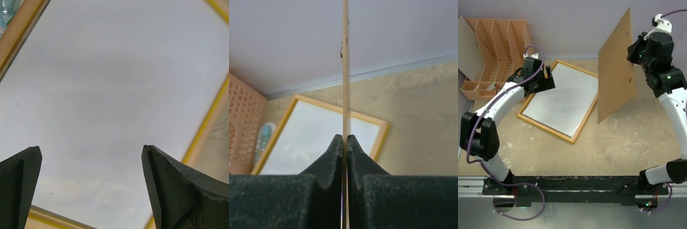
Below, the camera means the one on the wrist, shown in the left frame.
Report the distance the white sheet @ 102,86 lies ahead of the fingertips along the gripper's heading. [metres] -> 0.150 m or so.
